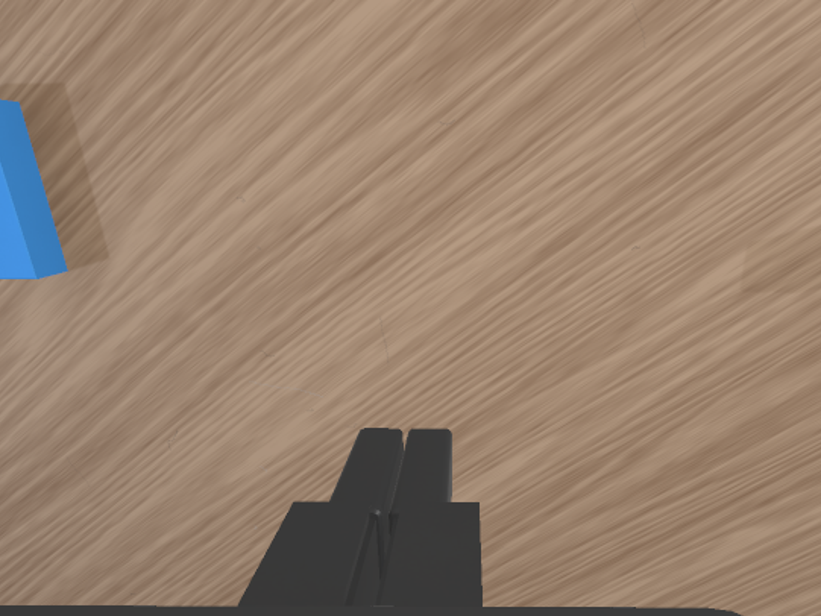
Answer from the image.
Under 7 cm from my fingertips to the block? (Y/N) -> N
From the wrist camera's point of view, how high or low is the spot at column 248, row 61 relative to the gripper's aim in centimeters? -> 9.4 cm up
sideways offset the spot at column 204, row 226 vs gripper
In centimeters, please. -> 8.0 cm to the left
What's the image-vertical offset of the spot at column 204, row 226 from the gripper's line in the wrist camera in centimeters? -> 4.3 cm up
Report the distance the spot at column 248, row 61 lies ahead of the fingertips along the gripper's heading. In centimeters, please. -> approximately 8.5 cm
How far must I push the gripper forward so the fingertips line up with the spot at column 204, row 226 in centimeters? -> approximately 8.7 cm
Operator check: the spot at column 248, row 61 left or right of TCP? -> left
